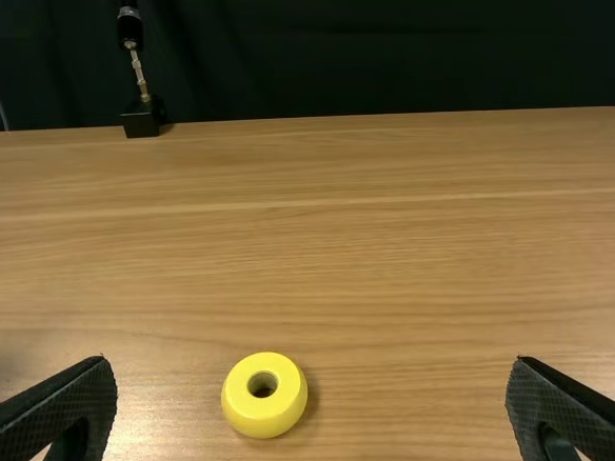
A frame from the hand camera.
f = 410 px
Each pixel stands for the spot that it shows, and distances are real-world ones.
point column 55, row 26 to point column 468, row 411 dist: 76.8 cm.
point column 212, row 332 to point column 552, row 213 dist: 32.8 cm.
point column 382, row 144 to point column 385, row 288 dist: 25.8 cm.
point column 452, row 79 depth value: 66.5 cm.
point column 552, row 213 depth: 38.6 cm.
